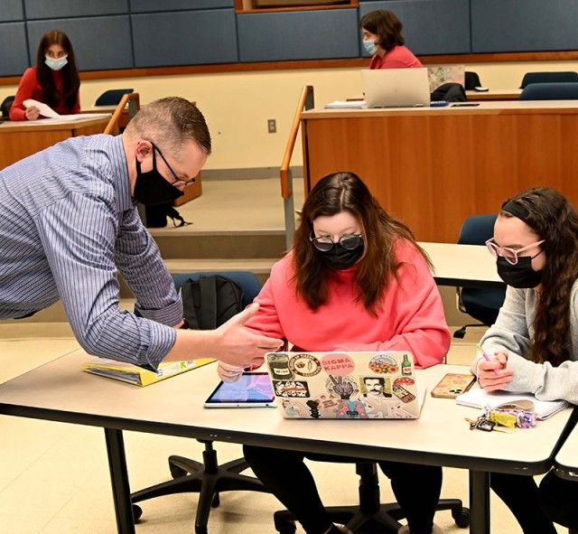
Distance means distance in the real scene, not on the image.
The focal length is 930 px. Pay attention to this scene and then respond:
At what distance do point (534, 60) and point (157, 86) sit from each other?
11.2ft

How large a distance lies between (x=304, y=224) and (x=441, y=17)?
5.74 meters

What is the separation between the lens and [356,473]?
336 centimetres

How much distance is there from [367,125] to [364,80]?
30cm

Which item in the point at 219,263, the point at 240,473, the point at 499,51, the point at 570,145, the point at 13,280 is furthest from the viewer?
the point at 499,51

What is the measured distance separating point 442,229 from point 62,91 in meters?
2.83

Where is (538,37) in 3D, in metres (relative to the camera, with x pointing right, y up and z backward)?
(2.12, 1.95, -7.89)

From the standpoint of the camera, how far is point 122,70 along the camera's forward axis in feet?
28.5

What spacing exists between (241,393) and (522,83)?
583 cm

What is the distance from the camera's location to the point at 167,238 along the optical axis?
6.27 metres

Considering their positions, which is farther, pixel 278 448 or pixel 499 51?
pixel 499 51

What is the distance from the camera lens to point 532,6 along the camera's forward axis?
309 inches

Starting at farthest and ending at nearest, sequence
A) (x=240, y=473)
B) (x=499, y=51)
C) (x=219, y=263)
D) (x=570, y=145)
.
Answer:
(x=499, y=51)
(x=219, y=263)
(x=570, y=145)
(x=240, y=473)

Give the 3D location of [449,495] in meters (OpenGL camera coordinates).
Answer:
(0.57, -0.81, -3.29)

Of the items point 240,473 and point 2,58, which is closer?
point 240,473

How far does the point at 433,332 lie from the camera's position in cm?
270

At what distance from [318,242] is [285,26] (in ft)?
19.7

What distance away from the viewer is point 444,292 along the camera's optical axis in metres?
5.23

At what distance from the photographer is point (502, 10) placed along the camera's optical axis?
7.91 m

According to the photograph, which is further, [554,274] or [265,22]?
[265,22]

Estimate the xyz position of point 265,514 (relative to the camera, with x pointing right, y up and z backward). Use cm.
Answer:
(-8, -87, -328)

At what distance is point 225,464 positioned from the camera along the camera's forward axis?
338 cm

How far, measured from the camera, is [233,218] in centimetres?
656
